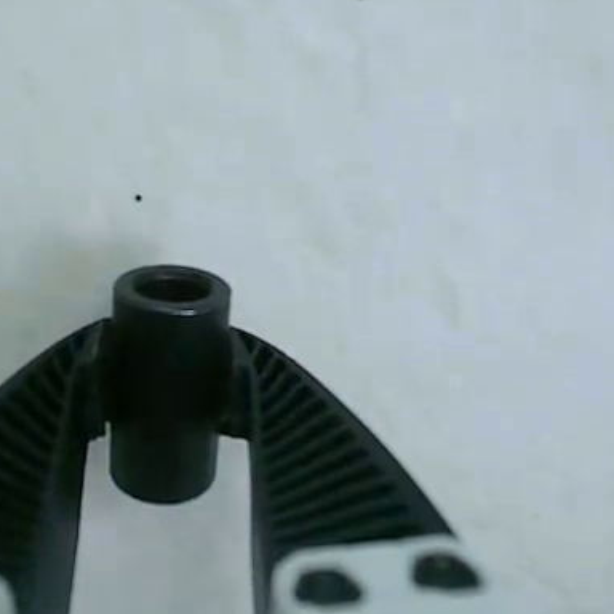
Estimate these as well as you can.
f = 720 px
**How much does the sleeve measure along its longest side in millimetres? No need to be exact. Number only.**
41

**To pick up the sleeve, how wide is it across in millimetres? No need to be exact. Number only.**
23

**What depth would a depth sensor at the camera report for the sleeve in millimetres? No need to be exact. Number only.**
116

